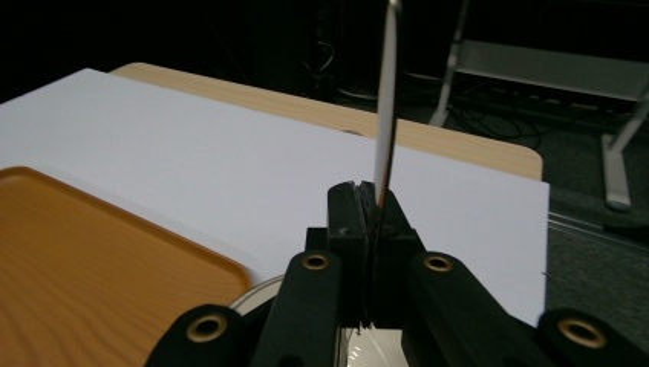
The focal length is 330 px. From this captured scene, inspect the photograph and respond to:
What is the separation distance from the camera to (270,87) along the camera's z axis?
1610 millimetres

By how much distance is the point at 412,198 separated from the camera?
0.360m

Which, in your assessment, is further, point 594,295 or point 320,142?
point 594,295

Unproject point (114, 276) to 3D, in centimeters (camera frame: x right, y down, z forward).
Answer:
(-18.7, 8.3, 29.5)

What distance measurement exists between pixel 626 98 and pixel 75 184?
1.722 meters

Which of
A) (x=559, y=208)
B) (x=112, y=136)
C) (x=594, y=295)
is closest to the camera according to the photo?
(x=112, y=136)

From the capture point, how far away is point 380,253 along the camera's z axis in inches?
2.94

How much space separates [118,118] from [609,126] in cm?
211.8

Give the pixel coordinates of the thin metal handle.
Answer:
(386, 98)

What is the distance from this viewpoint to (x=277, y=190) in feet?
1.232

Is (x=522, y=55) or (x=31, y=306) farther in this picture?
(x=522, y=55)

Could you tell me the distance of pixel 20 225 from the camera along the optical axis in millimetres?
346

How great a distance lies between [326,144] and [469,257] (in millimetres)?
221

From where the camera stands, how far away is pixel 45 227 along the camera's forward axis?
0.343m

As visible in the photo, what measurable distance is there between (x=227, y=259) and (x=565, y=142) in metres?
1.810

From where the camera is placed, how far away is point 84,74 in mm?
633

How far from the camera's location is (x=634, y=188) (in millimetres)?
1345

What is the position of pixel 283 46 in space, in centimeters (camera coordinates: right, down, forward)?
(-17.8, -60.9, 147.7)
